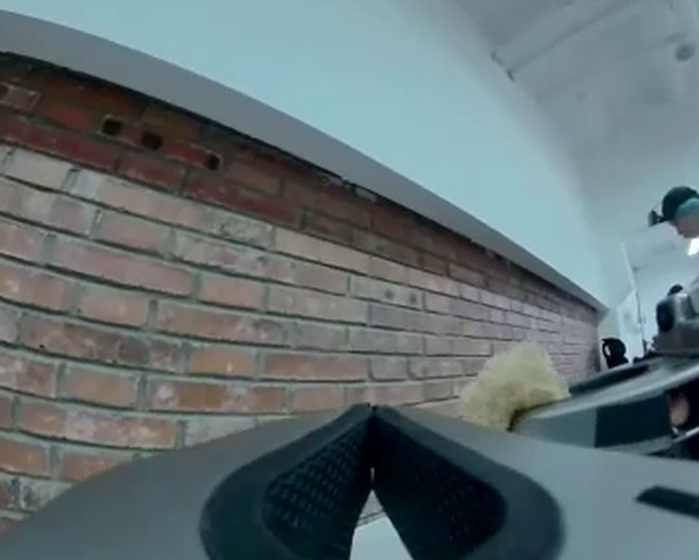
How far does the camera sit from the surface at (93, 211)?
394 millimeters.

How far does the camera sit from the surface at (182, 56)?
375 millimeters.

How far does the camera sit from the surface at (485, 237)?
923 millimeters.

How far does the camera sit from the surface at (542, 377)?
136 millimeters.

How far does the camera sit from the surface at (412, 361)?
739 millimeters.

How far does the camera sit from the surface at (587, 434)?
106 millimeters.

